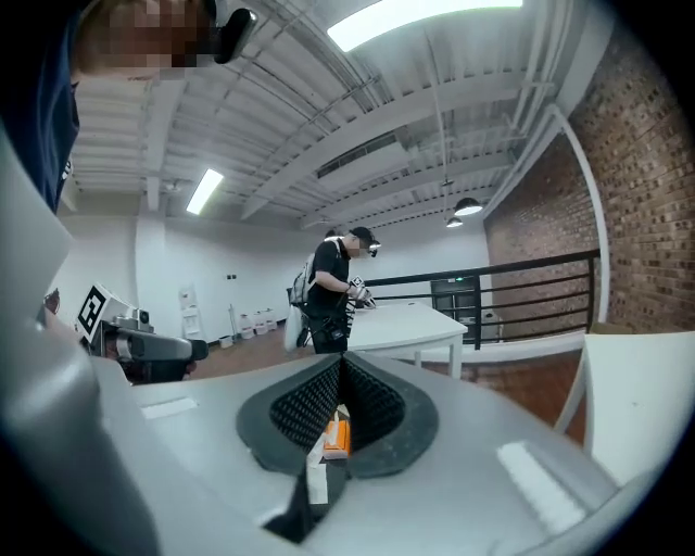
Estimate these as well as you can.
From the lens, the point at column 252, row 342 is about 2849 millimeters away.
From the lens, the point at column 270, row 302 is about 3939 millimeters away.
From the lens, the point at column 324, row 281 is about 1114 millimeters away.
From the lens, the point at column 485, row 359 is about 1317 millimeters away.
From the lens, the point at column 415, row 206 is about 4808 millimeters away.
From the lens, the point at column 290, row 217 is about 4864 millimeters away.
